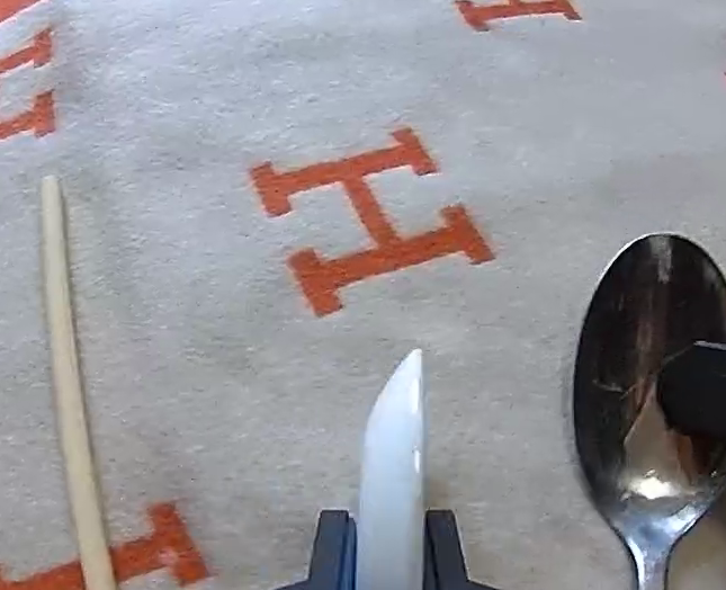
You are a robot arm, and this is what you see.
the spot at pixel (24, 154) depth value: 6.5 inches
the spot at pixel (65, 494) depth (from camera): 4.8 inches
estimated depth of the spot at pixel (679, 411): 5.2 inches
